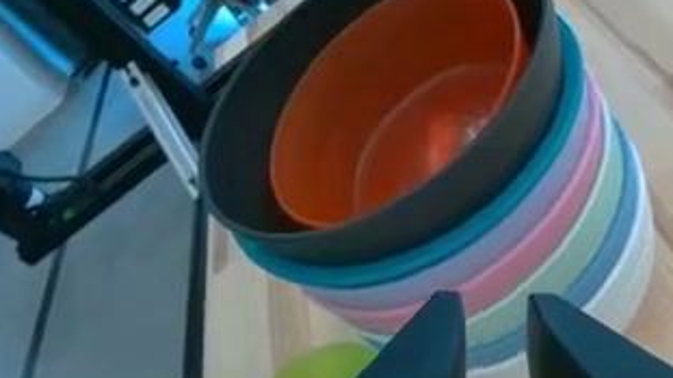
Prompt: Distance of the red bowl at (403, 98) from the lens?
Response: The red bowl at (403, 98) sits 32.9 centimetres from the camera.

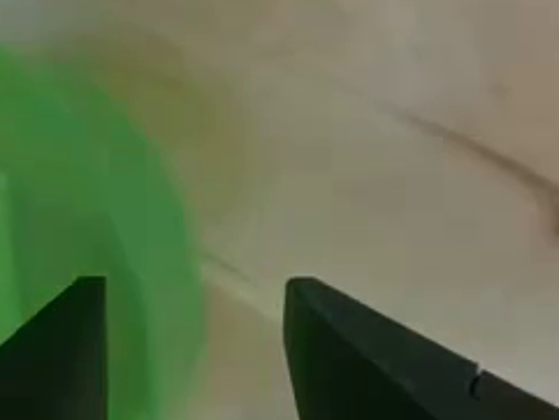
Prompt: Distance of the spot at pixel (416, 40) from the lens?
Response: The spot at pixel (416, 40) sits 13.2 centimetres from the camera.

